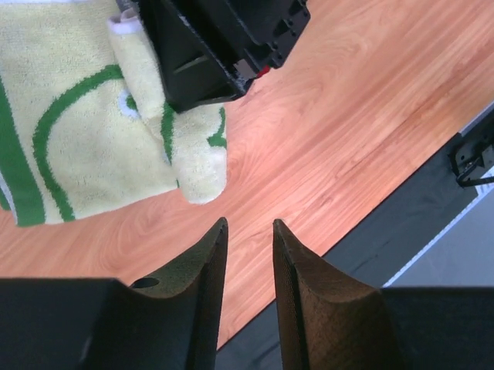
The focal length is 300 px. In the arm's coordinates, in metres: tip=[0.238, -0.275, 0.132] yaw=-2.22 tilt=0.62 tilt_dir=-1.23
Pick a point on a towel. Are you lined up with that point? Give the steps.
Towel: pixel (95, 142)
Going straight down, the gripper lands at: (206, 174)
Error right in the picture ≈ -0.074 m
Error up in the picture ≈ 0.028 m
Picture right, in the arm's axes = (cos(yaw), sin(yaw)) = (cos(-2.22), sin(-2.22)) = (-0.605, -0.797)
Picture up, in the arm's axes = (-sin(yaw), cos(yaw)) = (0.797, -0.605)
Move = error right × picture right + error up × picture up = -0.074 × (-0.605, -0.797) + 0.028 × (0.797, -0.605) = (0.067, 0.042) m
Target = tip + move = (0.238, -0.275) + (0.067, 0.042) = (0.305, -0.233) m
Distance to move = √(0.067² + 0.042²) = 0.079 m
Lined up (within 0.02 m)? 0.079 ≥ 0.02, so no
